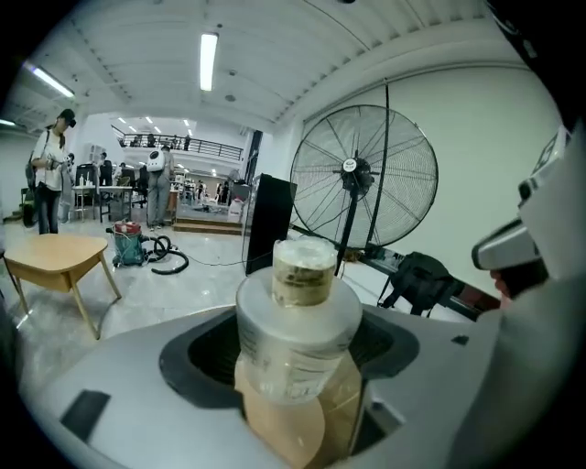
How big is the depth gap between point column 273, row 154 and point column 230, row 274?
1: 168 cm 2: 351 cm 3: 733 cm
1: 168 cm
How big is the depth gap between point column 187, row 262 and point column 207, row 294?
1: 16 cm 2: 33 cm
2: 33 cm
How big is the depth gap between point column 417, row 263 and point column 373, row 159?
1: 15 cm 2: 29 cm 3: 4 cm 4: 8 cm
1: 15 cm
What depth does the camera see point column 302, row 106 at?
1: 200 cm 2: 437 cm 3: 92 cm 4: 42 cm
1: 200 cm
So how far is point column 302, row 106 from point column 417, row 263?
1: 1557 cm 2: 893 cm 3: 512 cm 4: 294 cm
4: 294 cm
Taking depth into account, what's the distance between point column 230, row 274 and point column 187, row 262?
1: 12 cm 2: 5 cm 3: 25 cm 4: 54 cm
4: 54 cm
